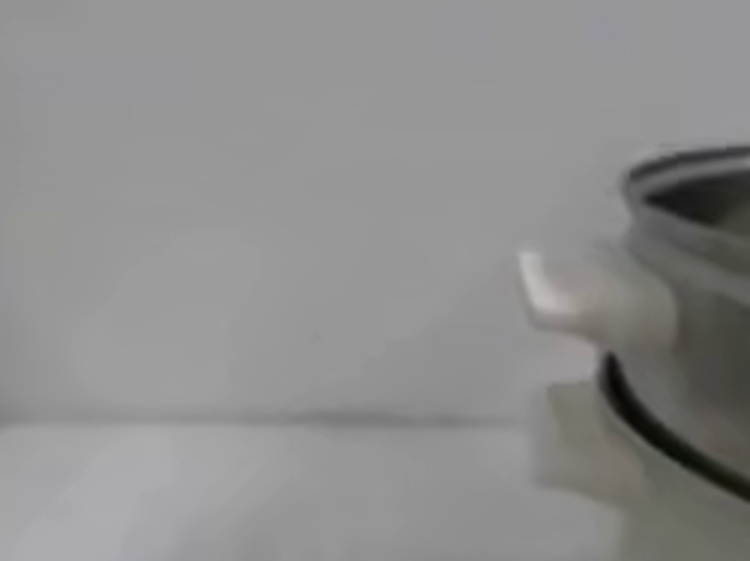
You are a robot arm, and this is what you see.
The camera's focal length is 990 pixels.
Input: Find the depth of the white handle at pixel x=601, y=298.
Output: 31.2 centimeters
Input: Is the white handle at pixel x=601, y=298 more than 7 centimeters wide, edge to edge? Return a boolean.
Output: false
